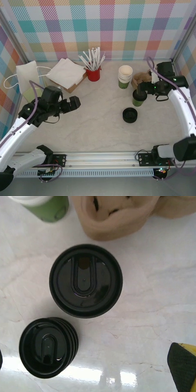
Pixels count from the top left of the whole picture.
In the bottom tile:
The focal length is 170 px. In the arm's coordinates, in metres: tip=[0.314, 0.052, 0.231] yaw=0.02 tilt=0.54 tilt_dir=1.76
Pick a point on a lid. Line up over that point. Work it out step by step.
Lid: at (86, 281)
Spot straight below the gripper: (96, 316)
Error right in the image ≈ -0.007 m
Error up in the image ≈ 0.051 m
Image right, in the arm's axes = (cos(yaw), sin(yaw)) = (cos(0.02), sin(0.02)) = (1.000, 0.020)
Image up, in the arm's axes = (-sin(yaw), cos(yaw)) = (-0.020, 1.000)
Move = error right × image right + error up × image up = -0.007 × (1.000, 0.020) + 0.051 × (-0.020, 1.000) = (-0.008, 0.051) m
Goal = tip + move = (0.314, 0.052) + (-0.008, 0.051) = (0.306, 0.103) m
Distance to move = √((-0.008)² + 0.051²) = 0.052 m
Lined up before moving (within 0.02 m)? 0.052 ≥ 0.02, so no
